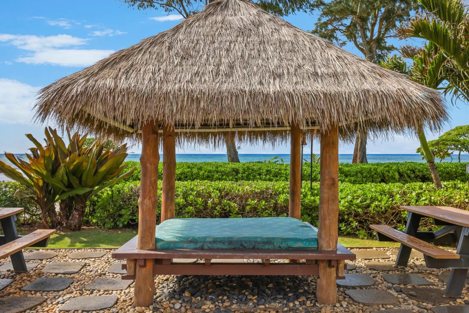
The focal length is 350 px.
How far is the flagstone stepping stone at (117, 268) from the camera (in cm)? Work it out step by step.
Opposite edges: (107, 270), (126, 271)
Actual span ≈ 22.8 cm
Apparent span = √((126 - 107)² + (271 - 270)²) = 19 px
Distance = focal length · actual span / apparent span = 350 · 22.8 / 19 = 420.0 cm
